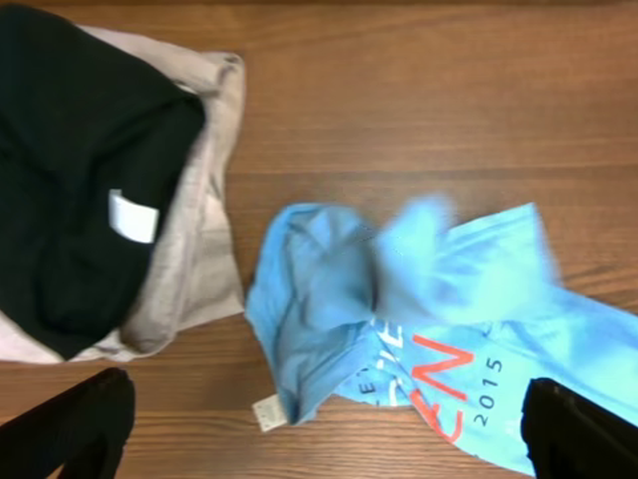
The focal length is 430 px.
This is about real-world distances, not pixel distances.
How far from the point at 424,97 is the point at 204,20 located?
22.3 centimetres

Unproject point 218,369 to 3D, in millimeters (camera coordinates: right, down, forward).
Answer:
(-89, 116, 387)

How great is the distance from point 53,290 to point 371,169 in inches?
10.66

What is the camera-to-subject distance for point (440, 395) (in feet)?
1.222

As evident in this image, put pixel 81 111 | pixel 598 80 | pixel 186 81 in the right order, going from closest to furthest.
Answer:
pixel 81 111 → pixel 186 81 → pixel 598 80

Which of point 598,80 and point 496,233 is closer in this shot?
point 496,233

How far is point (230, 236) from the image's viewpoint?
0.396 meters

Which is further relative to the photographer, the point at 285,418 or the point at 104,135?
the point at 285,418

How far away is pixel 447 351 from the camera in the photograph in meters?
0.374

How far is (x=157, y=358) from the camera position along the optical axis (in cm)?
38.8

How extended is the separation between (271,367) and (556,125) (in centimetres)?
34.9

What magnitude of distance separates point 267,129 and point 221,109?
45 millimetres

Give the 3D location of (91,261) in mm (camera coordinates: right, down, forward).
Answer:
(-156, 15, 299)

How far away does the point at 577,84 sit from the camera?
409 mm

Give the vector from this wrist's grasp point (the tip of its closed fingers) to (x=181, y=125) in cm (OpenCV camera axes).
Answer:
(-10.0, -11.5, 21.6)

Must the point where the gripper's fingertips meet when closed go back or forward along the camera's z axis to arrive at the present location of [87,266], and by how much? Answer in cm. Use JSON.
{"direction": "forward", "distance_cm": 20.3}

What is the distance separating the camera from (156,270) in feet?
1.208

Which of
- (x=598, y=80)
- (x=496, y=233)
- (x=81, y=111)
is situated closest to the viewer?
(x=81, y=111)

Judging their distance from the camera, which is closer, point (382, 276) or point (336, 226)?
point (382, 276)

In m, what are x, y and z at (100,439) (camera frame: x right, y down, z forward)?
(-0.042, 0.039, 0.084)

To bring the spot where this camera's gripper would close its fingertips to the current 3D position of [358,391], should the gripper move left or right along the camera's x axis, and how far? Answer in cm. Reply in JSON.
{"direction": "right", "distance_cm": 3.3}

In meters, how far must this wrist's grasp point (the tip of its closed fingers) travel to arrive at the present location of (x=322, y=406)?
0.311

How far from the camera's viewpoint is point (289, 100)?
1.338ft

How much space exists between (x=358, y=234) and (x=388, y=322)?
0.262ft

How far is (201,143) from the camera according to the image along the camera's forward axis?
1.218ft

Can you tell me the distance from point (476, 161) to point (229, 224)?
238mm

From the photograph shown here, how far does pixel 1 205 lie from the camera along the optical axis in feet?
0.986
